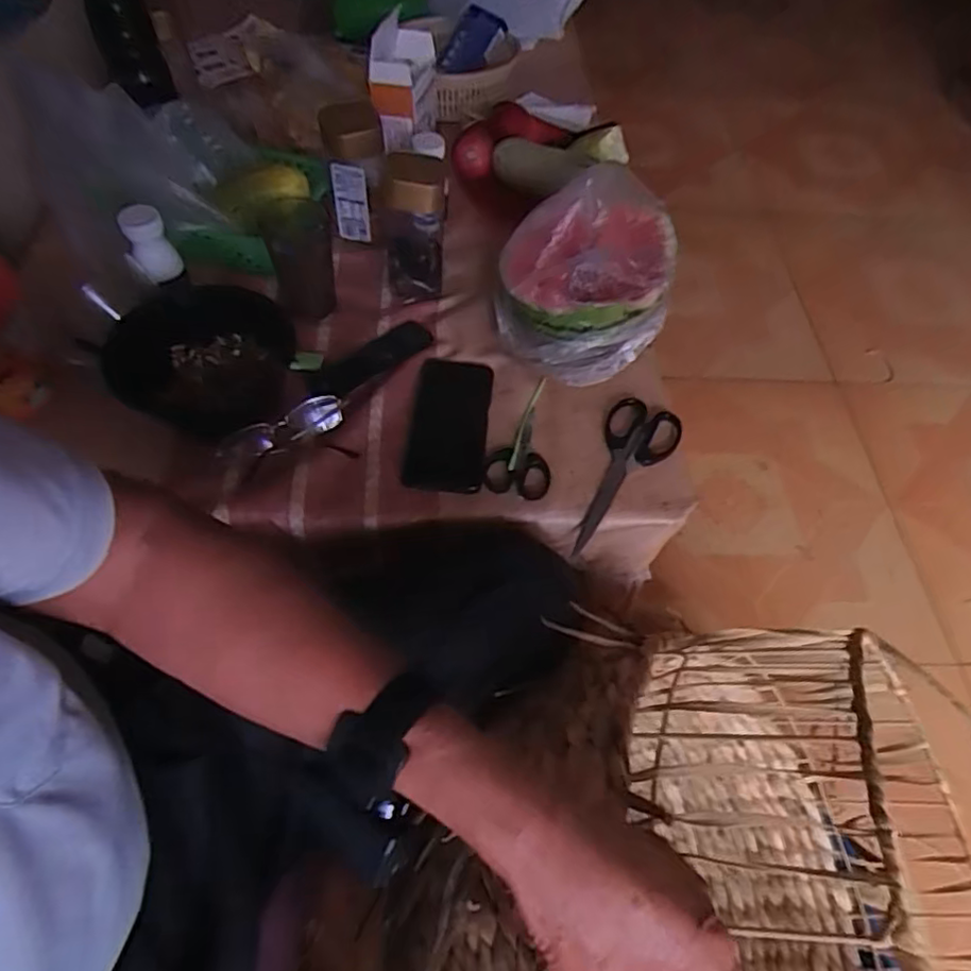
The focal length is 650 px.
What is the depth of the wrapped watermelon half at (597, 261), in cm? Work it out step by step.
Opposite edges: (587, 167), (587, 386)
True span parallel to the image plane: about 22.3 cm
Apparent span = 386 - 167 = 219 px
Distance = focal length * true span / apparent span = 650 * 22.3 / 219 = 66.2 cm
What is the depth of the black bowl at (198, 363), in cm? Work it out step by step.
Opposite edges: (99, 354), (295, 354)
True span parallel to the image plane: about 19.5 cm
Apparent span = 295 - 99 = 196 px
Distance = focal length * true span / apparent span = 650 * 19.5 / 196 = 64.7 cm
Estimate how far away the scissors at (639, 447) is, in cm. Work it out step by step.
Opposite edges: (682, 430), (570, 555)
True span parallel to the image plane: about 16.7 cm
Apparent span = sqrt((682 - 570)^2 + (555 - 430)^2) = 168 px
Distance = focal length * true span / apparent span = 650 * 16.7 / 168 = 64.6 cm
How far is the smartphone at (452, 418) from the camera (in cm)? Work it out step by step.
Opposite edges: (455, 361), (439, 492)
True span parallel to the image plane: about 13.5 cm
Apparent span = sqrt((455 - 439)^2 + (492 - 361)^2) = 132 px
Distance = focal length * true span / apparent span = 650 * 13.5 / 132 = 66.5 cm
